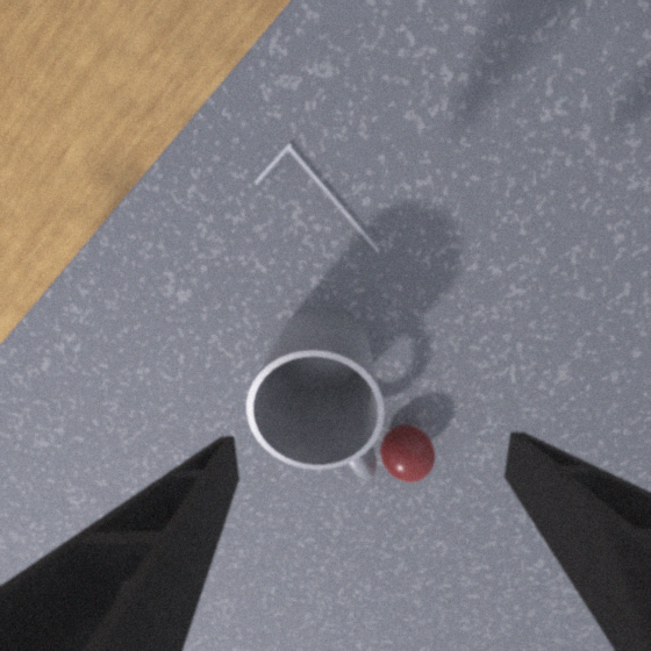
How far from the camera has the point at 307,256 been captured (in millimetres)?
211

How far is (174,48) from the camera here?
681mm

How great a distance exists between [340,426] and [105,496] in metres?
0.252

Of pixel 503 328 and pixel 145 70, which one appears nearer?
pixel 503 328

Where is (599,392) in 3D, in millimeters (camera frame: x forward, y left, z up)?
(232, -206, -50)

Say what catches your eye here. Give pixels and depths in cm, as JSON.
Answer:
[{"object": "mug", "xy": [319, 394], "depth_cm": 23.3}, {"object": "hex key", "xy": [320, 185], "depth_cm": 19.4}, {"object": "ball", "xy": [407, 453], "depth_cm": 21.4}]

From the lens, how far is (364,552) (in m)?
0.294

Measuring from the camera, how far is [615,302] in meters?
0.211

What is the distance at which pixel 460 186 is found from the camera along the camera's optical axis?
7.61 inches

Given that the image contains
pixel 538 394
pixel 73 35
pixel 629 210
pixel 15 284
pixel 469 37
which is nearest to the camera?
pixel 469 37

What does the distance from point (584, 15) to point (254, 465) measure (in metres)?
0.365

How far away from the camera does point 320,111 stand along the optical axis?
0.184 m

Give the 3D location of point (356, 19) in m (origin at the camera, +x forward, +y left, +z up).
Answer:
(0.170, -0.017, 0.168)

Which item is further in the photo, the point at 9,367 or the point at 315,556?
the point at 315,556

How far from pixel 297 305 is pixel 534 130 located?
0.180 meters

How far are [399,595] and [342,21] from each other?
0.465m

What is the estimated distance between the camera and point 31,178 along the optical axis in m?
0.777

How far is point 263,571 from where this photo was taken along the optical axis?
0.308 metres
